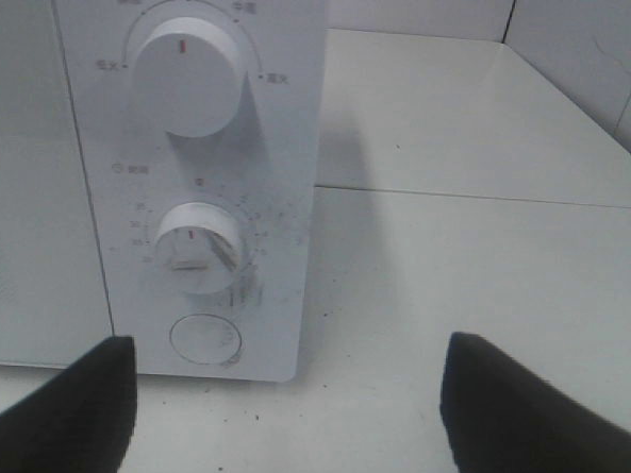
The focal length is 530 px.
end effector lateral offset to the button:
4 cm to the left
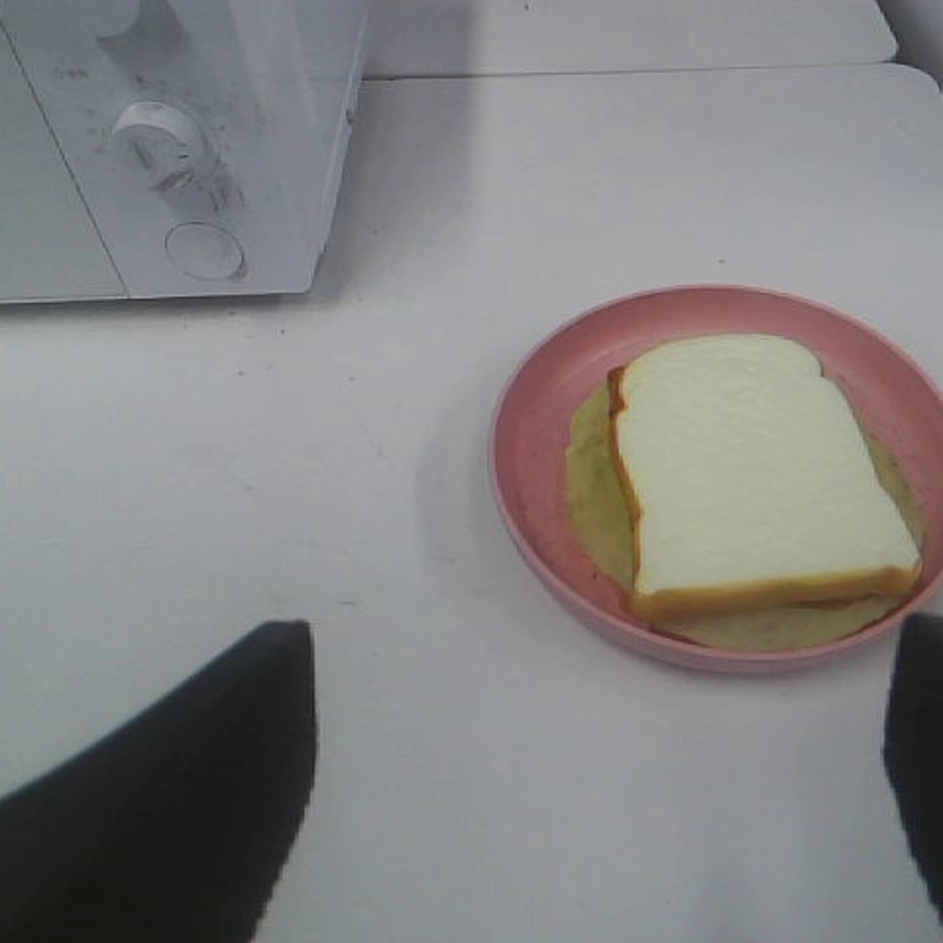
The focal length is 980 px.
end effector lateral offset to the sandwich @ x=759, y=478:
7 cm to the right
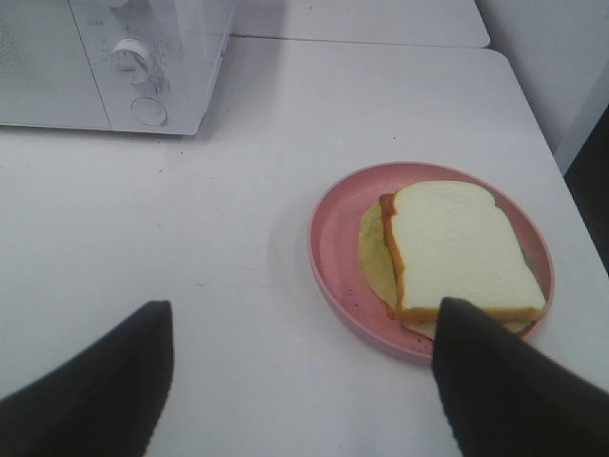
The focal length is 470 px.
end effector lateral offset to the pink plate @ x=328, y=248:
3 cm to the right
